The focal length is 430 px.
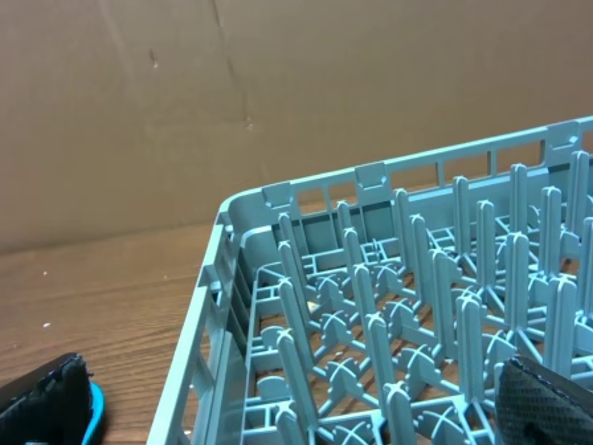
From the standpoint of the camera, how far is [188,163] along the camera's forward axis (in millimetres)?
628

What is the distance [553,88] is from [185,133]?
487 millimetres

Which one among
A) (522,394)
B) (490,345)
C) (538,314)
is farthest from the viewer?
(538,314)

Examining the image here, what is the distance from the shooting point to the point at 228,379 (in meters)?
0.287

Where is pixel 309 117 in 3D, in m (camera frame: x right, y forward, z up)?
(0.017, 0.580, 0.142)

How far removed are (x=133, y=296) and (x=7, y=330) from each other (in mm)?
154

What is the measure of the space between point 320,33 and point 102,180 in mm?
391

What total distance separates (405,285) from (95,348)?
317mm

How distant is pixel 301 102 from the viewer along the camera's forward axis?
0.573 m

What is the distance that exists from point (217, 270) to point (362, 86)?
345 millimetres

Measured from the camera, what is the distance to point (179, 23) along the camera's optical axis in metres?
0.539

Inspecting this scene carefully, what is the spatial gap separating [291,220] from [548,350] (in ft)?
0.847

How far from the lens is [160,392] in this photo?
0.358 metres

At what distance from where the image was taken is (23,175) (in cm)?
66.7

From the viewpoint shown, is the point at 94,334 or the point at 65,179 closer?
the point at 94,334

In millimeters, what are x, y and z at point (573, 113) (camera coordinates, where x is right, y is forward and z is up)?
(357, 550, 141)

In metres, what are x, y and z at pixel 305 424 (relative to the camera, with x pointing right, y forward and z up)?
(0.005, 0.267, -0.126)

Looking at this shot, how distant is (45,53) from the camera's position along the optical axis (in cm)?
57.3

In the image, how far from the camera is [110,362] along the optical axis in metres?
0.409

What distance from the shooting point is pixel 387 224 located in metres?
0.448

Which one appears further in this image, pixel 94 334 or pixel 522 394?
pixel 94 334

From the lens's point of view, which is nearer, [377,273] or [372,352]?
[372,352]

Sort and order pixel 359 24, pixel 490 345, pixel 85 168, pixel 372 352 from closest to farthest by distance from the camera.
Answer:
1. pixel 372 352
2. pixel 490 345
3. pixel 359 24
4. pixel 85 168
